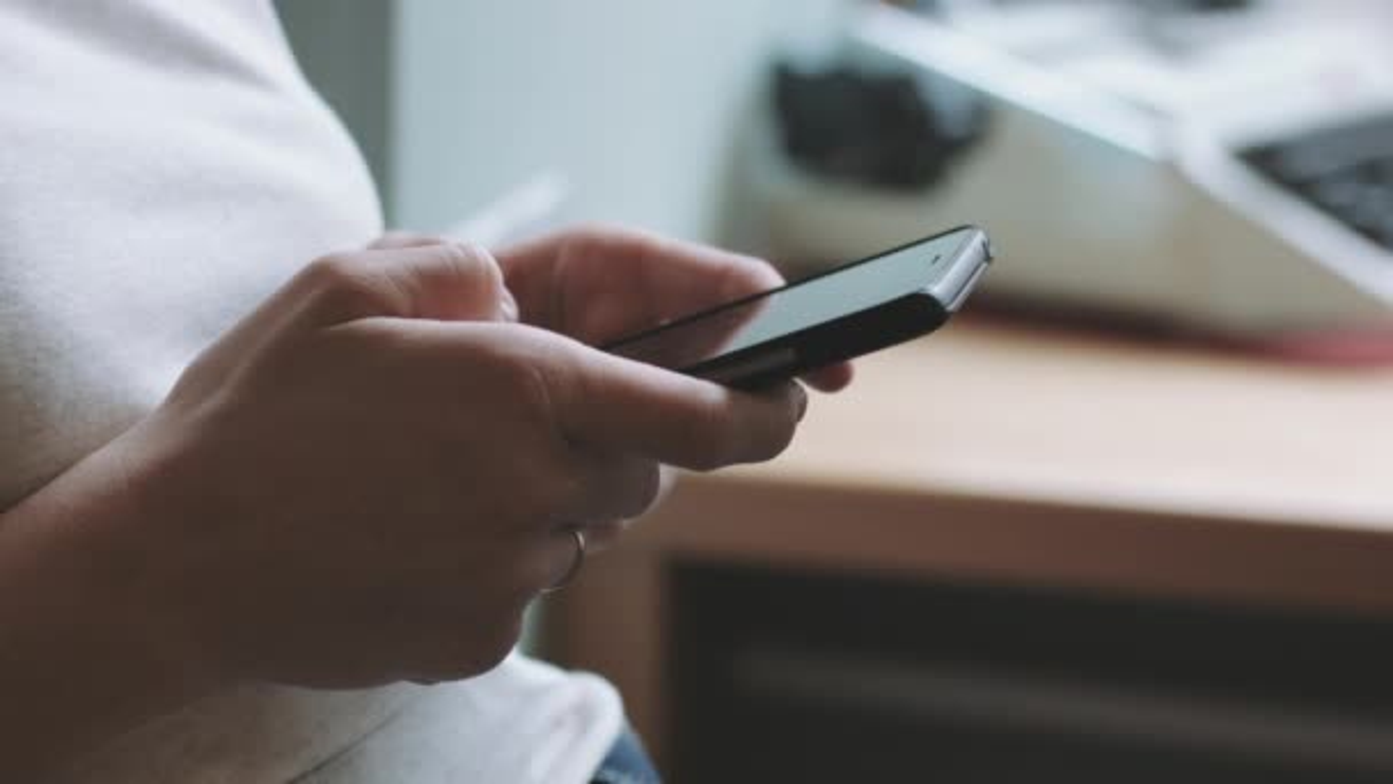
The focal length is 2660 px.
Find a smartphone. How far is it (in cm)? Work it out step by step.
Location: (819, 315)
Endpoints: (603, 347), (988, 264)
Span in the image = √((988 - 603)² + (347 - 264)²) = 394 px
Real span ≈ 9.0 cm
Distance = focal length × real span / span in the image = 2660 × 9.0 / 394 = 60.8 cm
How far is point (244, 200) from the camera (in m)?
0.65
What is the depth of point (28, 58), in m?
0.61
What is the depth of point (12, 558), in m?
0.56
